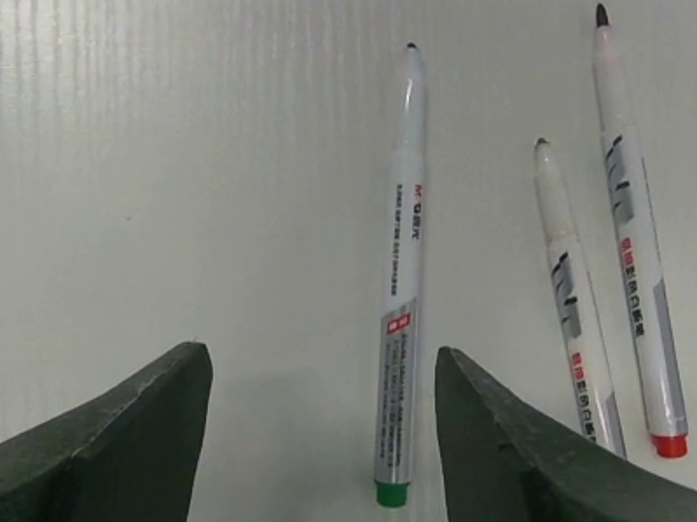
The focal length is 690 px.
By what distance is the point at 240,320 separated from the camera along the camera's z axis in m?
0.19

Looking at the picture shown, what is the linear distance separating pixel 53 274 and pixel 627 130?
0.550ft

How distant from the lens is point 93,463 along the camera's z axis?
0.09 m

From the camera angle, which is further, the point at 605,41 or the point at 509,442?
the point at 605,41

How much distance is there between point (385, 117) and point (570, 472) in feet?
0.43

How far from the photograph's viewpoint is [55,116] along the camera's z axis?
7.19 inches

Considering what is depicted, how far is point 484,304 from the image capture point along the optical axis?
7.87 inches

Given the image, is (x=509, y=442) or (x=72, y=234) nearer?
(x=509, y=442)

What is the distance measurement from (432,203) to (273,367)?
0.07 metres

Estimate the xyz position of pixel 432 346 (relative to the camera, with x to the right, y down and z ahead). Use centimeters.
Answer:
(2.4, 2.5, 19.9)

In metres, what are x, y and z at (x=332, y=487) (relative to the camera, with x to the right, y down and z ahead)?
(-0.005, 0.066, 0.197)

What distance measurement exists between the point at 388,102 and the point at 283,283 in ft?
0.19

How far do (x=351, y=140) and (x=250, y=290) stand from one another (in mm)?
51

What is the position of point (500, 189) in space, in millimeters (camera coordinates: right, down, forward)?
(44, -21, 199)

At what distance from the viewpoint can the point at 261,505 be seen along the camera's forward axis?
0.20 metres

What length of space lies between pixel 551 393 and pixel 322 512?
76 mm

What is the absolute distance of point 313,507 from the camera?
0.20m

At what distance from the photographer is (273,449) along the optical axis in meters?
0.19

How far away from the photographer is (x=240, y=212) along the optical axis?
0.623ft

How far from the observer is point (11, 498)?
70mm

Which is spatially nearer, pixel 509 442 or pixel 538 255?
pixel 509 442
